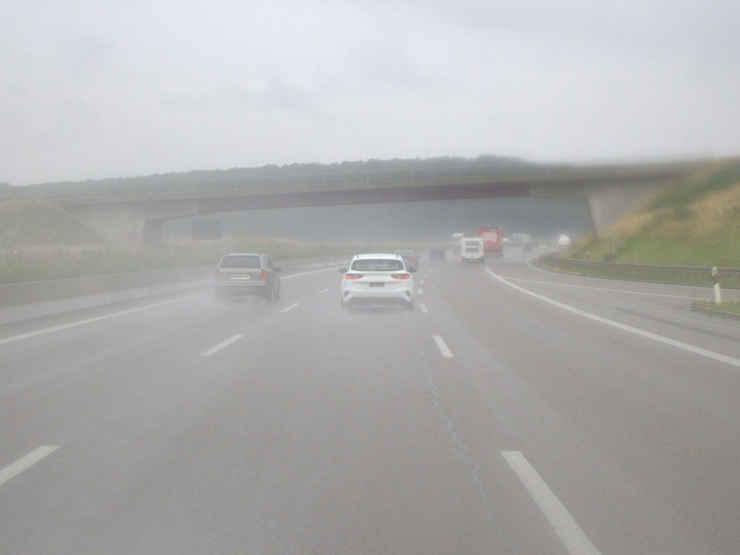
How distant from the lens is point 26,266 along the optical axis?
37509 millimetres

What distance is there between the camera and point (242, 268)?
47.7 meters

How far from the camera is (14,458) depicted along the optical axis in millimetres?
12685

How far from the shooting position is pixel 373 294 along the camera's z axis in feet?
134

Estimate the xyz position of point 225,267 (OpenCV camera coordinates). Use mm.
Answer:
(-3957, -274, 47593)

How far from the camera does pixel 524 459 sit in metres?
12.9

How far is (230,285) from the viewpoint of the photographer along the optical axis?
1879 inches

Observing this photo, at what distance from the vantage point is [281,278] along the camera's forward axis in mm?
47714

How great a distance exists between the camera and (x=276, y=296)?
157 feet

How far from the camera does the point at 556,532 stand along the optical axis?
9.33m

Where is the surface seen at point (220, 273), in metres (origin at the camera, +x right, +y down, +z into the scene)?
(-4.09, -0.09, 47.60)
